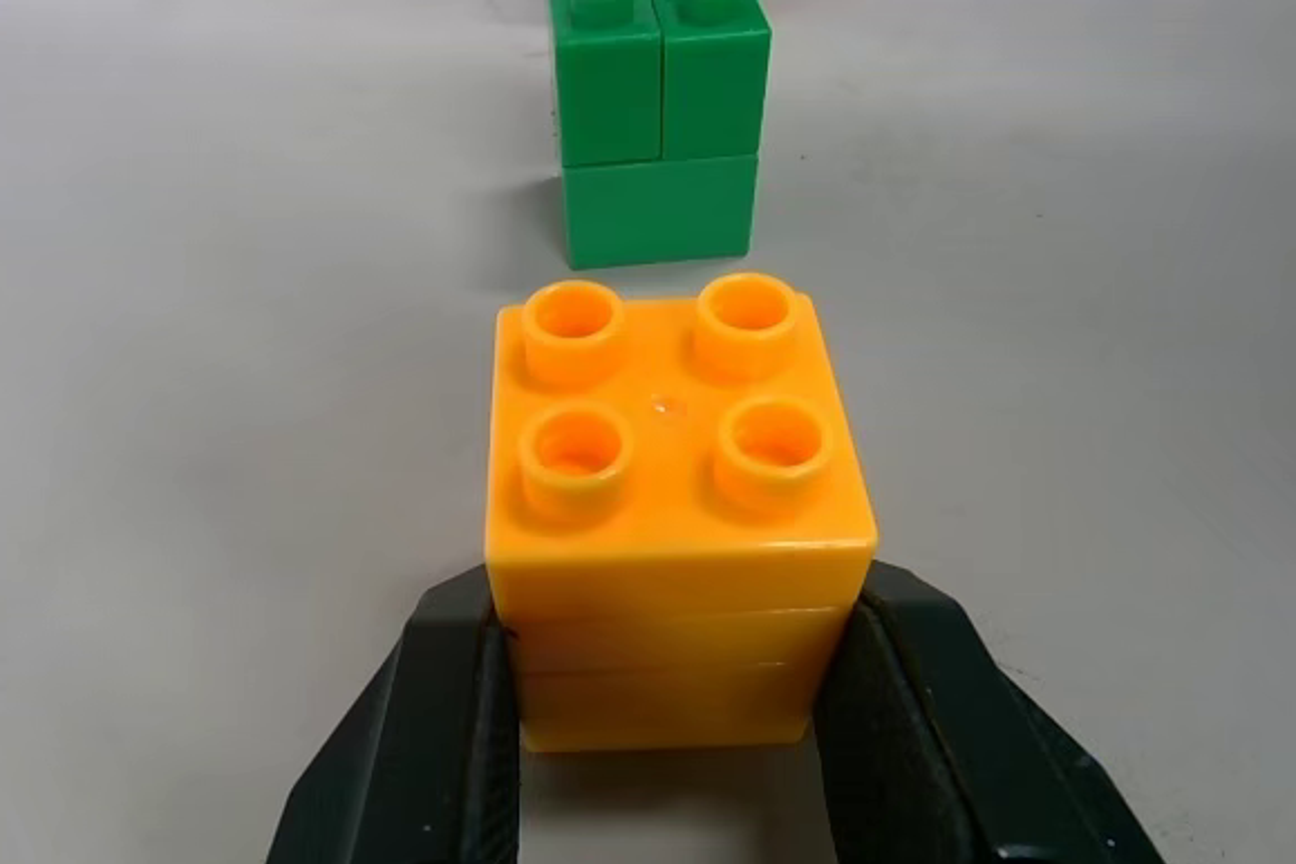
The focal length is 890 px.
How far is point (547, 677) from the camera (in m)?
0.09
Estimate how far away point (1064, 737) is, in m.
0.07
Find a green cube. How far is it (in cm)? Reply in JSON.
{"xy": [674, 121], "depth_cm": 14.1}
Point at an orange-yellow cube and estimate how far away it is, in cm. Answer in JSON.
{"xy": [677, 502], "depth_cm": 7.6}
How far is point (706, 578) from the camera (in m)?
0.08
